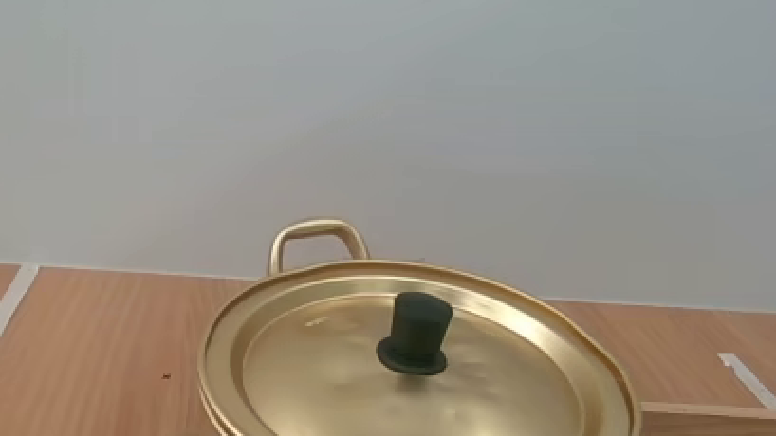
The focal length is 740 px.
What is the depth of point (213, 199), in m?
0.474
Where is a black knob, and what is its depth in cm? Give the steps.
Pixel: (422, 315)
Opposite edges: (409, 372), (419, 293)
Span in pixels = √((419 − 409)² + (372 − 293)²) = 80 px
True span ≈ 3.0 cm
Distance from the camera = focal length × true span / span in pixels = 740 × 3.0 / 80 = 27.8 cm
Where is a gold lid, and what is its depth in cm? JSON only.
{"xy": [528, 419], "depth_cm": 26.8}
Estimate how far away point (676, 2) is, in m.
0.416
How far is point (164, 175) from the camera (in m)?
0.466
